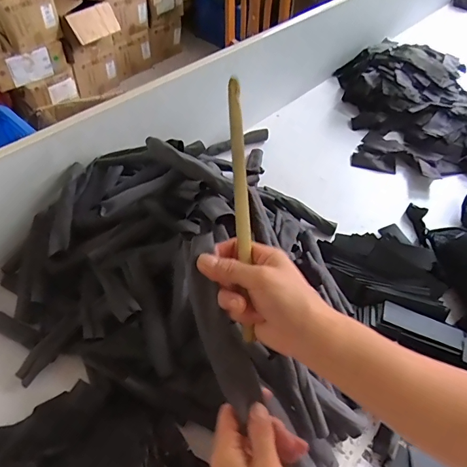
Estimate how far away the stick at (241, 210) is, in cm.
39.3
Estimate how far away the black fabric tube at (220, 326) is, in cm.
36.9
